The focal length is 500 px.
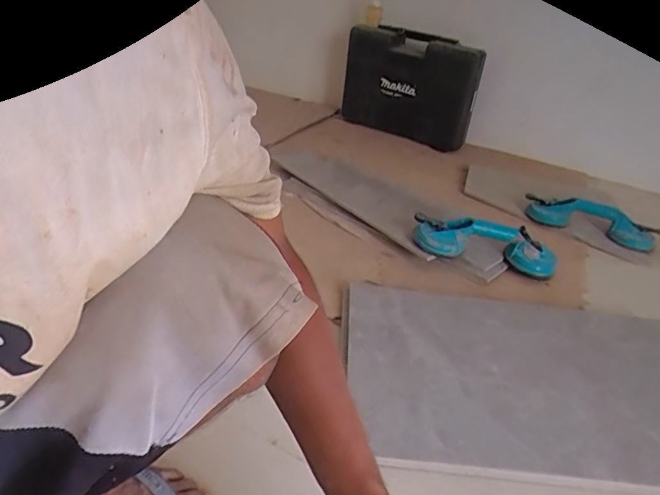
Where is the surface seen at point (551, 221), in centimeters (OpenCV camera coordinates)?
(59.2, -6.9, 132.4)

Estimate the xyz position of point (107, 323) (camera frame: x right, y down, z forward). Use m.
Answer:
(-0.111, 0.038, 0.247)

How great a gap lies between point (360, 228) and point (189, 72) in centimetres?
97.1

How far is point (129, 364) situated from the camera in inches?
10.04

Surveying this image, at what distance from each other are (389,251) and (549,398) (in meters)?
0.46

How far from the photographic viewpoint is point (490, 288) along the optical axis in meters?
1.02

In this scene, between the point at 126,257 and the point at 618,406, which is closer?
the point at 126,257

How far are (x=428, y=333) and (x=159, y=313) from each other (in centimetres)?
66.8

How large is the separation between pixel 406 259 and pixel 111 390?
0.88 metres

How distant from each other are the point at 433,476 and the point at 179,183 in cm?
55.4

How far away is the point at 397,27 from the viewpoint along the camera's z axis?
1.71 meters

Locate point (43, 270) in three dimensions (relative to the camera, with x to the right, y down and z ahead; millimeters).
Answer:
(-117, 9, 202)

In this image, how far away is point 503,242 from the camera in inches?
43.73

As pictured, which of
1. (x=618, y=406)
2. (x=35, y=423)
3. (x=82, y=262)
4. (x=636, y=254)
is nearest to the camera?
(x=82, y=262)

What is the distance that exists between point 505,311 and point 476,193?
24.35 inches

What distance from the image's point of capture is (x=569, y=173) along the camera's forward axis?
1.61m

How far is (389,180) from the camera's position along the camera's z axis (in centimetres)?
161.1

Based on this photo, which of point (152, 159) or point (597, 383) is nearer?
point (152, 159)

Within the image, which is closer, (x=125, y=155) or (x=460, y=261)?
(x=125, y=155)

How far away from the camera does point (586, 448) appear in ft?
2.26

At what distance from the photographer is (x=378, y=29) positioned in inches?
68.60

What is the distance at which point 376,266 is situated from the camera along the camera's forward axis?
1141 mm

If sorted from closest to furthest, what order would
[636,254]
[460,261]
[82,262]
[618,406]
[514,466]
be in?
[82,262]
[514,466]
[618,406]
[460,261]
[636,254]
